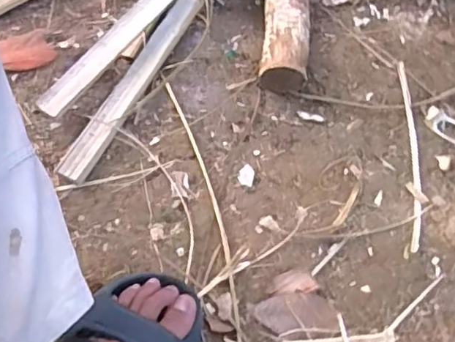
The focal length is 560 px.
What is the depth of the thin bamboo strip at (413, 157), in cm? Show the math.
Endpoints: (404, 64), (416, 252)
Physical size ≈ 24.2 cm
Size in the image = sqrt((416 - 404)^2 + (252 - 64)^2) = 188 px
Depth = focal length * physical size / size in the image = 560 * 24.2 / 188 = 72.1 cm
